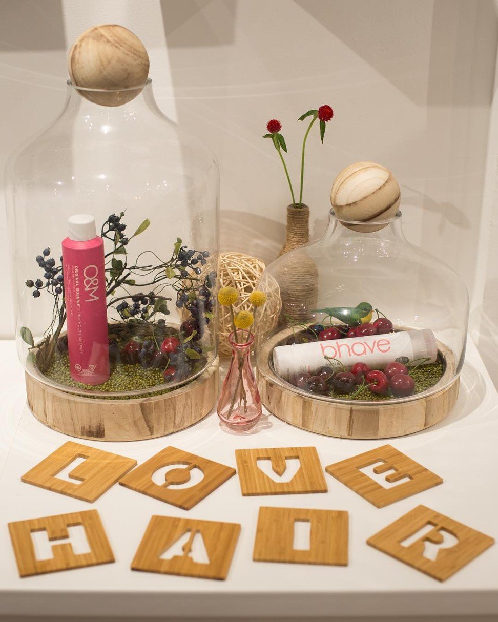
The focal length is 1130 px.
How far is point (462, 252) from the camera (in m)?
1.75
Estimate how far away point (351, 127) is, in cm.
167.4
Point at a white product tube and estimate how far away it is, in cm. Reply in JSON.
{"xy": [355, 352], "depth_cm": 152.9}
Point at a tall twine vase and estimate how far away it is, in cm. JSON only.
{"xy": [298, 269], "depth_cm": 159.7}
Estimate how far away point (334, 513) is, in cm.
134.1
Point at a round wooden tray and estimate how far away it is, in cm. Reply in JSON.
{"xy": [355, 410], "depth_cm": 146.9}
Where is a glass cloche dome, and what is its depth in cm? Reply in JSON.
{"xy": [136, 236], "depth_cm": 159.1}
